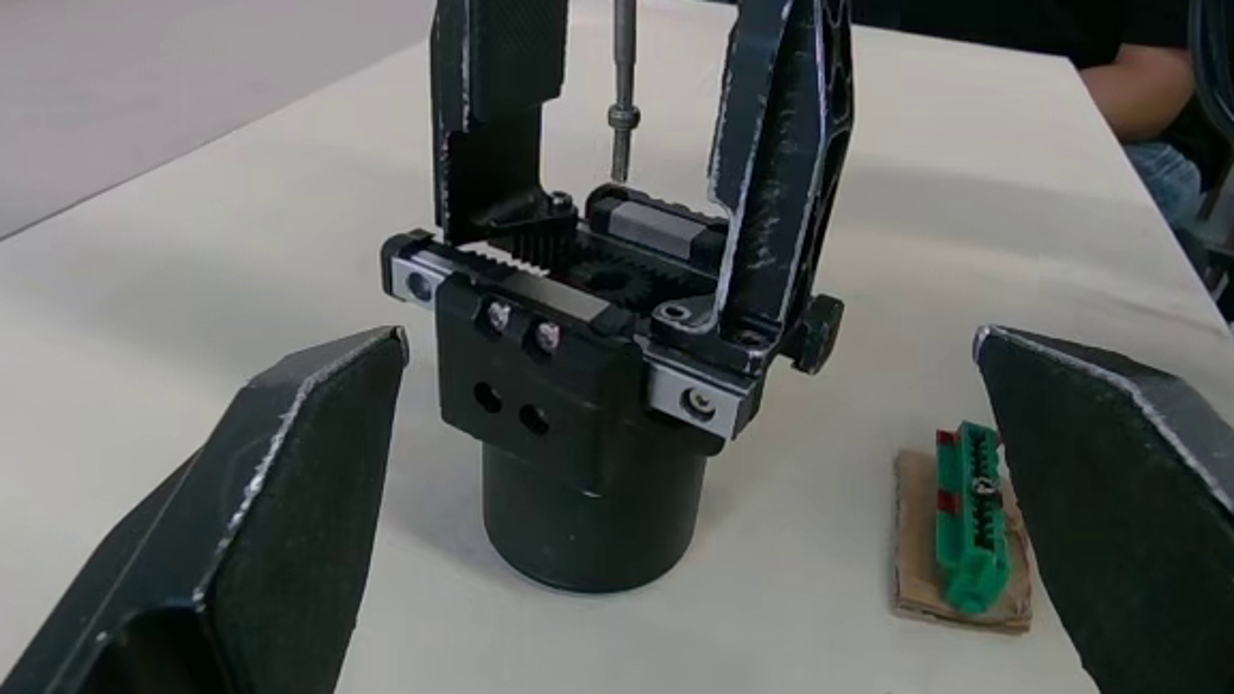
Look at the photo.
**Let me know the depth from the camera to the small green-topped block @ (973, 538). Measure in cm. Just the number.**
17.0

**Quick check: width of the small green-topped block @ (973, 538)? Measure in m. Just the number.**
0.014

